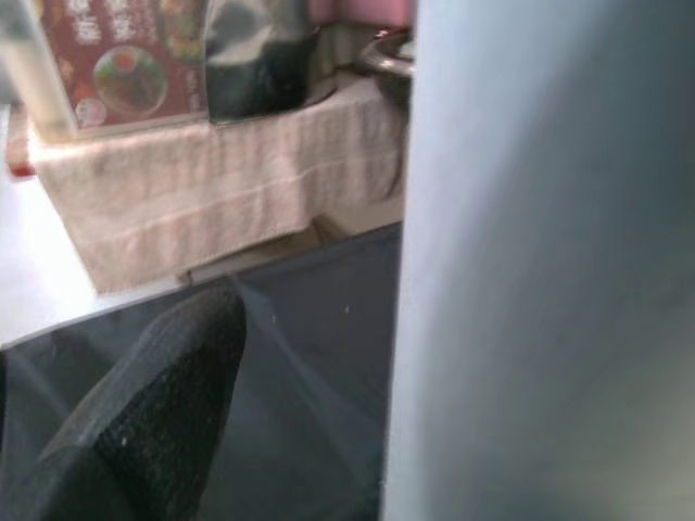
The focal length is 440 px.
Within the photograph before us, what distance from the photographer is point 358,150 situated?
0.80 m

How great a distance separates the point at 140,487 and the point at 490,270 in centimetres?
5.5

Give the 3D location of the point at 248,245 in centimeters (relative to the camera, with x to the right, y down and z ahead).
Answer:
(-17.7, -1.6, 77.1)

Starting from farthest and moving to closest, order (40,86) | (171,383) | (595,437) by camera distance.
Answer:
1. (40,86)
2. (171,383)
3. (595,437)

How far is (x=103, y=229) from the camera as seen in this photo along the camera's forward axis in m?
0.62

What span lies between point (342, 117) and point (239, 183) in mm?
207

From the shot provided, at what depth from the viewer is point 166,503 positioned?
6.2cm

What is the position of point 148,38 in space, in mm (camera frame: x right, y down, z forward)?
(-259, -279, 563)

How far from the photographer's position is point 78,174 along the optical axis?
572 mm

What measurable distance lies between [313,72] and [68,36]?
34.0 cm

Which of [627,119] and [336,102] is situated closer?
[627,119]

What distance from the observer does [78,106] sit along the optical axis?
22.15 inches

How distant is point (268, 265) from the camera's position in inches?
13.68

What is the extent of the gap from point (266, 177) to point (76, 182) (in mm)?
271

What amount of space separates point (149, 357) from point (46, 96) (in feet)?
2.06

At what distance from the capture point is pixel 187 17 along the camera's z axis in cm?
57.4

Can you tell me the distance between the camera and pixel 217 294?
0.09 m

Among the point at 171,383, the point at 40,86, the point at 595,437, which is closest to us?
the point at 595,437

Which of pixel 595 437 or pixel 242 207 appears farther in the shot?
pixel 242 207

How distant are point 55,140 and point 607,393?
0.69m

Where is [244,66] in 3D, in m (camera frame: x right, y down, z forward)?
(-0.149, -0.269, 0.627)

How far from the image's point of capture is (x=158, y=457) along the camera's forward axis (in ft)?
0.20

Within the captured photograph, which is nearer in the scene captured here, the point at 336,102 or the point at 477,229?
the point at 477,229
